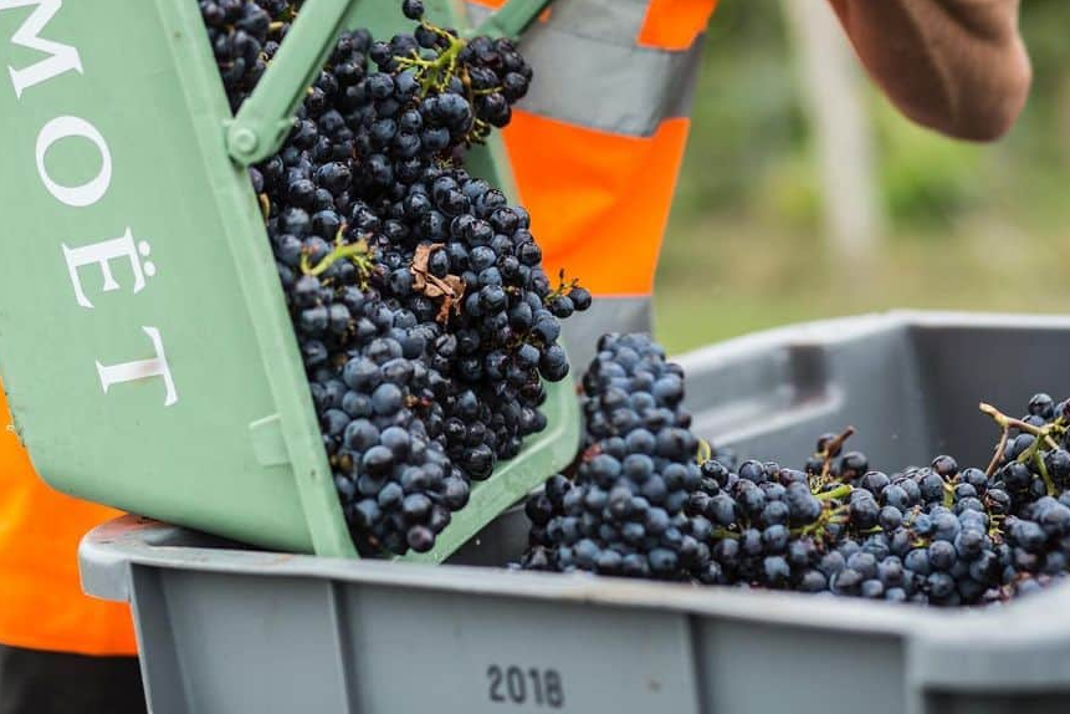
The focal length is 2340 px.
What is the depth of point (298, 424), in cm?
108.5
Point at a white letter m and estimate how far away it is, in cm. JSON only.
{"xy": [34, 37], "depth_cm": 113.3}
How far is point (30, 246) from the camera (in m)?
1.15
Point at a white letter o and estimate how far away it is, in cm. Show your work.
Pixel: (64, 133)
Edge pixels: (57, 117), (88, 204)
Apparent span = √((88 - 57)² + (204 - 117)²) = 92 px
Physical span ≈ 4.5 cm
Depth = focal length × physical span / apparent span = 2340 × 4.5 / 92 = 114.5 cm
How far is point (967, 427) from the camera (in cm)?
145.5
